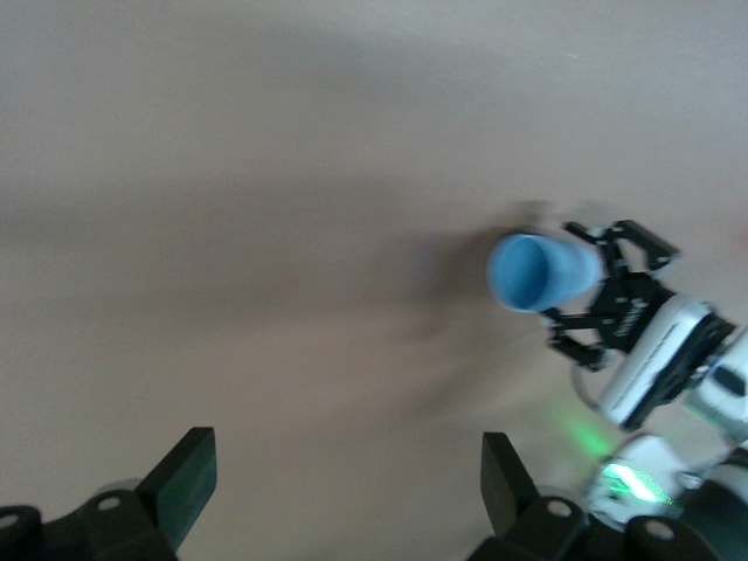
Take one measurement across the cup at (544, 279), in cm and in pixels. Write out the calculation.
Actual size: about 7.2 cm
Edges: (544, 235), (544, 310)
Size in pixels = 310 - 235 = 75 px
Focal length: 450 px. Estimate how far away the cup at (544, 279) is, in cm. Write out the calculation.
Distance = focal length * actual size / size in pixels = 450 * 7.2 / 75 = 43.2 cm
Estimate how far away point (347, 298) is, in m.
0.425
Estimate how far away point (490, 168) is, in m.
0.421
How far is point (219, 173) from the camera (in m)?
0.321
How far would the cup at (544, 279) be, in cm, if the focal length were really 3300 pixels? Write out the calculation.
Distance = focal length * actual size / size in pixels = 3300 * 7.2 / 75 = 316.8 cm
